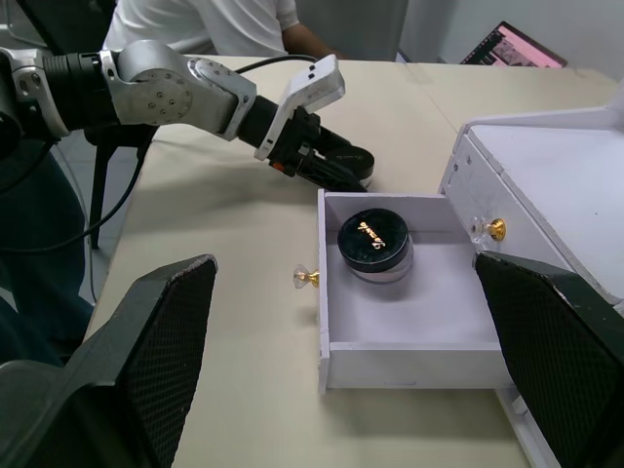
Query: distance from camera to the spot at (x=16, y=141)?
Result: The distance from the camera to the spot at (x=16, y=141) is 27.1 cm.
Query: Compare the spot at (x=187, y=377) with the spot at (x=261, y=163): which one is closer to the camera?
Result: Of the two, the spot at (x=187, y=377) and the spot at (x=261, y=163), the one nearest the camera is the spot at (x=187, y=377).
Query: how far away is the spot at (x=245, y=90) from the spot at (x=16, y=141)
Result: Going straight from the spot at (x=16, y=141) to the spot at (x=245, y=90) covers 17.8 cm.
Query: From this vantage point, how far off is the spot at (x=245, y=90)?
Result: In this image, the depth of the spot at (x=245, y=90) is roughly 33.9 cm.
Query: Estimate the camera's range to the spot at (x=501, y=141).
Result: The camera sees the spot at (x=501, y=141) at a depth of 25.1 cm.
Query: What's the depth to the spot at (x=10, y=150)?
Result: The spot at (x=10, y=150) appears at a camera distance of 27.2 cm.
